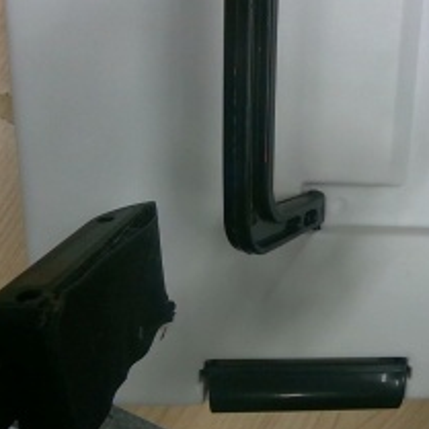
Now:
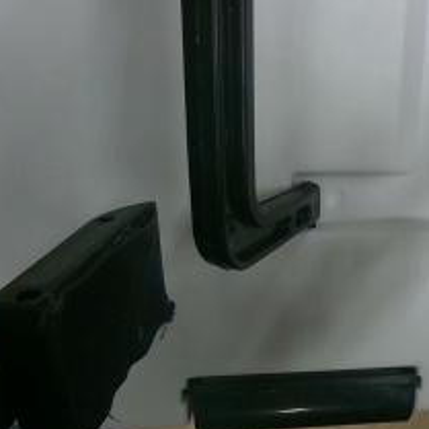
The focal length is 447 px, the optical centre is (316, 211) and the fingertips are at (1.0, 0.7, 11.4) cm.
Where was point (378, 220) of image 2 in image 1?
[374, 226]
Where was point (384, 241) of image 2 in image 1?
[379, 243]
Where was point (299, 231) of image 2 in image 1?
[306, 231]
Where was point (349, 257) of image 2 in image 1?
[349, 256]
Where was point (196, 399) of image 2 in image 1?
[211, 380]
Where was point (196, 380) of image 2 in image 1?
[212, 362]
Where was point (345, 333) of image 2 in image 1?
[345, 324]
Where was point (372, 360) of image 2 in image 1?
[368, 350]
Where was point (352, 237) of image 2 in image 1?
[351, 238]
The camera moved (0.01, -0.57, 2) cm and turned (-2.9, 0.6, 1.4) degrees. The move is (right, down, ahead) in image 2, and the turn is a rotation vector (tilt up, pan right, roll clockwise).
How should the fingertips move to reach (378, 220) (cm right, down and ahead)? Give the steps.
Same point in image 1: (374, 226)
Lens distortion: small
Without the rotation = (374, 226) rotated by (2.9, -0.6, -1.4) degrees = (369, 202)
Disparity in y = 202 - 220 = -18 px
Pixels from centre = 202 - 211 = -9 px
Depth = (focal length * move down - pixels from centre * move ahead) / disparity = (447 * (-0.57) - (-9) * 2) / (-18) = (-254.79 - (-18)) / (-18) = -236.79 / (-18) = 13.2 cm
Right of the camera = (x - centre x) * depth / focal length = (378 - 316) * 13.2 / 447 = 1.8 cm
Down from the camera = (y - centre y) * depth / focal length = (220 - 211) * 13.2 / 447 = 0.3 cm
From the fingertips = (right, down, depth) - fingertips = (1.8, 0.3, 13.2) - (1.0, 0.7, 11.4) = (0.8, -0.4, 1.8) cm
Would the fingertips close on that exact spot? no
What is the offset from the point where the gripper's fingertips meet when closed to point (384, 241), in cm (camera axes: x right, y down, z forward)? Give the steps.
Same point in image 1: (379, 243)
Lens distortion: small
Without the rotation = (379, 243) rotated by (2.9, -0.6, -1.4) degrees = (375, 219)
Disparity in y = 219 - 241 = -22 px
Pixels from centre = 219 - 211 = 8 px
Depth = (focal length * move down - pixels from centre * move ahead) / disparity = (447 * (-0.57) - 8 * 2) / (-22) = (-254.79 - 16) / (-22) = -270.79 / (-22) = 12.3 cm
Right of the camera = (x - centre x) * depth / focal length = (384 - 316) * 12.3 / 447 = 1.9 cm
Down from the camera = (y - centre y) * depth / focal length = (241 - 211) * 12.3 / 447 = 0.8 cm
From the fingertips = (right, down, depth) - fingertips = (1.9, 0.8, 12.3) - (1.0, 0.7, 11.4) = (0.9, 0.1, 0.9) cm
Would the fingertips close on that exact spot? maybe
